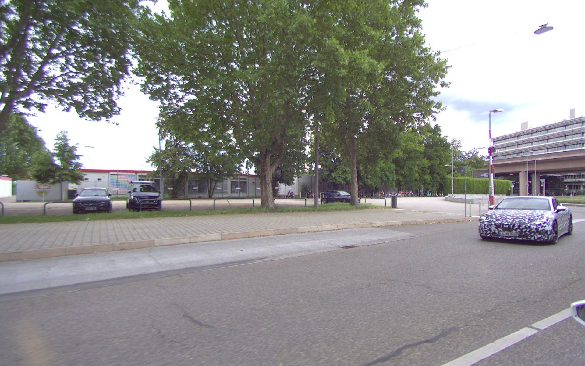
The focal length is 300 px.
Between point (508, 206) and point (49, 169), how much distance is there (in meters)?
37.1

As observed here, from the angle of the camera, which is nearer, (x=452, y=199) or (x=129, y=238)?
(x=129, y=238)

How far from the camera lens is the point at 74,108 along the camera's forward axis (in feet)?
49.7

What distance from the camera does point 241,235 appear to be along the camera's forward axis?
393 inches

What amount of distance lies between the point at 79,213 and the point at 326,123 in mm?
13821

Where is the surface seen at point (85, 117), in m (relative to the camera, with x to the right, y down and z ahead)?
(-10.50, -3.24, 15.02)

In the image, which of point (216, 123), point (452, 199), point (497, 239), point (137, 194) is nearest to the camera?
point (497, 239)

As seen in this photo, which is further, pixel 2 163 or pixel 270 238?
pixel 2 163

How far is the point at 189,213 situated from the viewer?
16.3 m

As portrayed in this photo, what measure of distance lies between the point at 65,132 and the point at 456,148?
8153 cm

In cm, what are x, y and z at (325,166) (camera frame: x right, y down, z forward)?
(481, -275, 4622)

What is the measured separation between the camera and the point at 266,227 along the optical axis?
10.7m

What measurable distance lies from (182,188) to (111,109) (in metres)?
19.0

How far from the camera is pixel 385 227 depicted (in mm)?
12496

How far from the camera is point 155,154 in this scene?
34.6 meters

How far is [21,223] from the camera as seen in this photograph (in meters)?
11.1

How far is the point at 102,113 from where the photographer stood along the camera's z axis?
17032 millimetres

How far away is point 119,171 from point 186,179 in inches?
318

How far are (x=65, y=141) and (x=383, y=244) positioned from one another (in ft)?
113

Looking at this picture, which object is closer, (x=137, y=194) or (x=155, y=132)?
(x=137, y=194)

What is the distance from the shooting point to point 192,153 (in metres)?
39.6

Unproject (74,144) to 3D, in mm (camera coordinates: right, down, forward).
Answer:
(-22623, -4022, 30831)

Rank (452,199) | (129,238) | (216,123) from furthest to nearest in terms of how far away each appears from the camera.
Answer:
(452,199)
(216,123)
(129,238)
